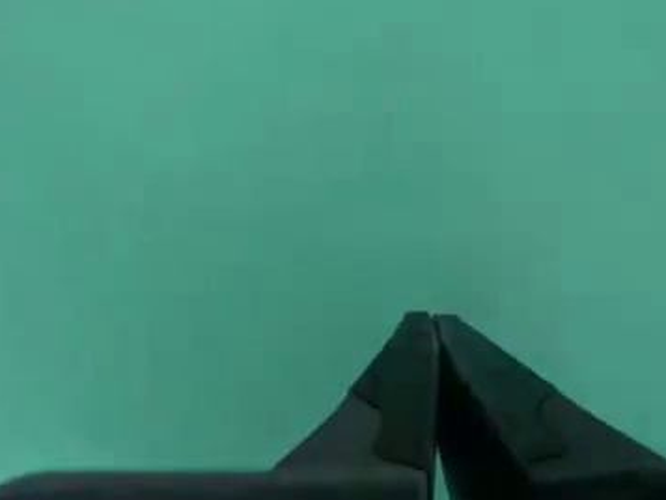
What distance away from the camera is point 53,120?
0.132 meters

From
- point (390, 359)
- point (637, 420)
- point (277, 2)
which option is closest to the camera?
point (390, 359)

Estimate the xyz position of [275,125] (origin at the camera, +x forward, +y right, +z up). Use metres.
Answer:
(0.125, -0.012, 0.025)

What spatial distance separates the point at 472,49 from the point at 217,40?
0.053m

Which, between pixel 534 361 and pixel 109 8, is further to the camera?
pixel 109 8

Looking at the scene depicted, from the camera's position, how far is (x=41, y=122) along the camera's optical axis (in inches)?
5.20

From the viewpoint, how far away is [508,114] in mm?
119

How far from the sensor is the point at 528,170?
11.7 cm

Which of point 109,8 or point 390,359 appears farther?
point 109,8

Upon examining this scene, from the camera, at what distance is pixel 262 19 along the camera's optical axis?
0.128m

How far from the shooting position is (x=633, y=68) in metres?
0.116

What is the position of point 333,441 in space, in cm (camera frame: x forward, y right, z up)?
(6.3, 0.0, -2.0)

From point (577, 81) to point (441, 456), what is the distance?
0.078 m

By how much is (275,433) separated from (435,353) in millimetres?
46

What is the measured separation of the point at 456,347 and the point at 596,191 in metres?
0.050

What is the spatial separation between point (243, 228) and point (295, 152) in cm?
1.9

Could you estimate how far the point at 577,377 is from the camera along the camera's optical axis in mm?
108

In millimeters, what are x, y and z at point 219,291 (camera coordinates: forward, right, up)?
(123, -22, -8)

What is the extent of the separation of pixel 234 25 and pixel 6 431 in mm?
95

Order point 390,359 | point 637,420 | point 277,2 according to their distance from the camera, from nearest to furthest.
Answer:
point 390,359 → point 637,420 → point 277,2

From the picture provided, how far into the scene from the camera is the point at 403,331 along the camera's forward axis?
9.5cm

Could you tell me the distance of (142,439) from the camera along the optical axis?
12.2 cm
